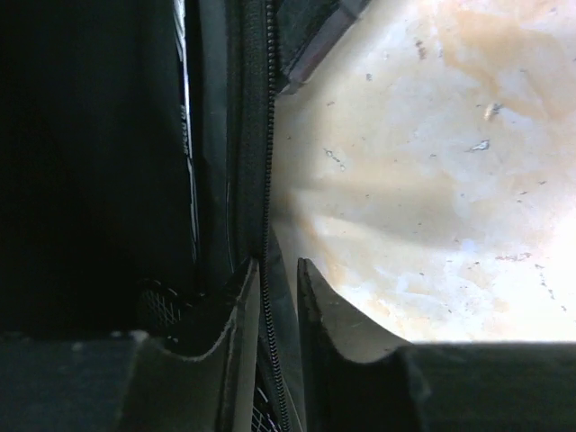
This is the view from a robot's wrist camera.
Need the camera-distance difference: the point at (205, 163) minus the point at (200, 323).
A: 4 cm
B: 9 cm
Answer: B
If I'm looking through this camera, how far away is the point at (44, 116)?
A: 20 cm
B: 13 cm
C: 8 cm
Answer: A
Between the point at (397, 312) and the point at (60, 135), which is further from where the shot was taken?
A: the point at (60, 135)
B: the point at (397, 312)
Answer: A
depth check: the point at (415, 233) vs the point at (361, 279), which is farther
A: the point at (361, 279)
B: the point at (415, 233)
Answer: A
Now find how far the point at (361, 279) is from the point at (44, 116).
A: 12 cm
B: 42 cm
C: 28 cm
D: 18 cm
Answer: D
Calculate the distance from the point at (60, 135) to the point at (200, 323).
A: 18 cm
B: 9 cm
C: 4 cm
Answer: A
